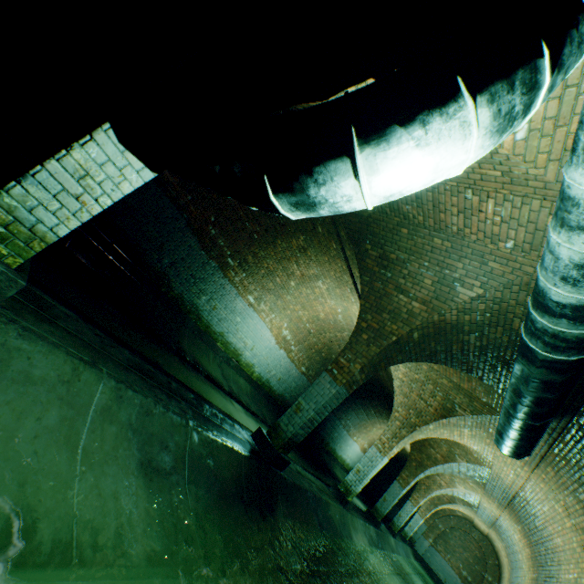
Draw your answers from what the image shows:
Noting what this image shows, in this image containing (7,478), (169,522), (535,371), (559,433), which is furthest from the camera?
(559,433)

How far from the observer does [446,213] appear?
13.7 ft

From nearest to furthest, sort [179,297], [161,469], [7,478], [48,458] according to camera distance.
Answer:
[7,478], [48,458], [161,469], [179,297]

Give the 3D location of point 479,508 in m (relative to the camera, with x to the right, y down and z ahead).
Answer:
(9.88, 11.42, 15.38)

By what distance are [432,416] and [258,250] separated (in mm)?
7082

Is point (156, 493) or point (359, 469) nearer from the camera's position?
point (156, 493)

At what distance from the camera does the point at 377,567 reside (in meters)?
8.20

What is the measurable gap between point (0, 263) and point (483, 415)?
9.31m

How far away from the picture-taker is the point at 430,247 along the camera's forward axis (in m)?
4.79

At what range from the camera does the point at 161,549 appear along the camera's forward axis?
2.18m

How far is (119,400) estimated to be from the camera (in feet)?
8.66

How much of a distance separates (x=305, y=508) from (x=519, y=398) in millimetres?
4271

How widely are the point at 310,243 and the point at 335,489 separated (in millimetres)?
7307

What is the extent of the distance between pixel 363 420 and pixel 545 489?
38.5ft

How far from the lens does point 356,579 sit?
20.2 ft

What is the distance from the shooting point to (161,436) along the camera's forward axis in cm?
295

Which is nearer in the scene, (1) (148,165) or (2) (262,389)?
(1) (148,165)

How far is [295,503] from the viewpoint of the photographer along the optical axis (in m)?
5.31

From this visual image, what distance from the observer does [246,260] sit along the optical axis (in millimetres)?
8953

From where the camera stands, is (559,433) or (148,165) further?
(559,433)

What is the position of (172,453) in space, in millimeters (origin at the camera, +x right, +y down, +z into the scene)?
(-1224, 1652, 2979)

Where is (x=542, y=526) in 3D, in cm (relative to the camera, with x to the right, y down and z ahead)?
(763, 716, 890)

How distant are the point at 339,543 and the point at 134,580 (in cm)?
615
